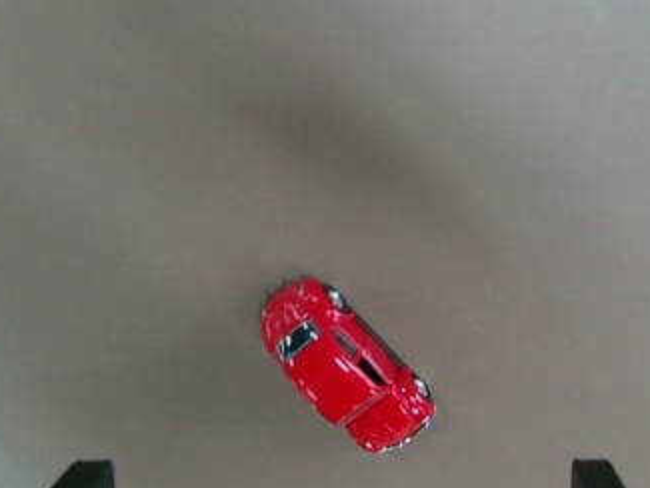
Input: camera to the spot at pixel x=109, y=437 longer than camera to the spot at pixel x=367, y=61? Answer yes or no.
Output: yes
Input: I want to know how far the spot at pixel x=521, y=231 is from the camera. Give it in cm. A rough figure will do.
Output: 31
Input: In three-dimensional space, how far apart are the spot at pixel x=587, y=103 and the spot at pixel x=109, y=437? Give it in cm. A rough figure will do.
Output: 26
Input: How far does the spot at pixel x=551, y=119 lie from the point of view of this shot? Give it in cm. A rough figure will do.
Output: 29
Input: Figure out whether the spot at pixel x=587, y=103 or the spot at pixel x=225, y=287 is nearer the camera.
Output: spot at pixel x=587, y=103
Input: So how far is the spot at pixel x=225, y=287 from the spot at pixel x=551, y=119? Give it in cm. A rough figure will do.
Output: 15
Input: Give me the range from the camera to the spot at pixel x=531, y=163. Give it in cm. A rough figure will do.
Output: 30
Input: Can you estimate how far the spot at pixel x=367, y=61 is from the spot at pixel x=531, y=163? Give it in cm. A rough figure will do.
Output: 8
